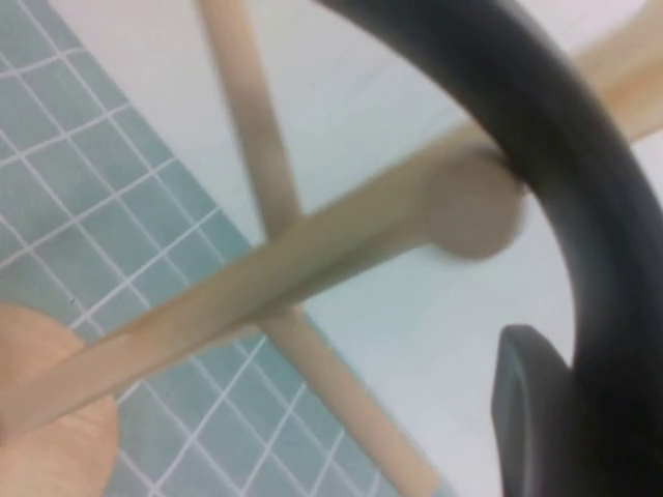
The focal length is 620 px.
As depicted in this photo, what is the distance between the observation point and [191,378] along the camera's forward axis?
42.9 cm

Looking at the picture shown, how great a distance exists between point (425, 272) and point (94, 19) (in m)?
0.337

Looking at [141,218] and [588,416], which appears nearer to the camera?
[588,416]

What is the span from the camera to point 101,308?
40.6 cm

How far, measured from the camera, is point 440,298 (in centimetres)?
47.0

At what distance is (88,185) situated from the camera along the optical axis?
45.0 cm

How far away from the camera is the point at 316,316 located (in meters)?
0.516

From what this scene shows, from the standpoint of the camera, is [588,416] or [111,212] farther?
[111,212]

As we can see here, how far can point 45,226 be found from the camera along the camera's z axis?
406 millimetres

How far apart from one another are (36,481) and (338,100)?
29.5 centimetres

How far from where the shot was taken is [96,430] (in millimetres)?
355

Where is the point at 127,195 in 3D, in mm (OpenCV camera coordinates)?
(-148, -46, 476)

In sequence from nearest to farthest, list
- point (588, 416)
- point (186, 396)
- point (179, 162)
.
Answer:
point (588, 416), point (186, 396), point (179, 162)

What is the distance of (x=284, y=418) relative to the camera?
47.9 centimetres

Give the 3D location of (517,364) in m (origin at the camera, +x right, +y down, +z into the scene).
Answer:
(0.031, 0.017, 0.099)

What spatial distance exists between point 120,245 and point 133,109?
0.144m
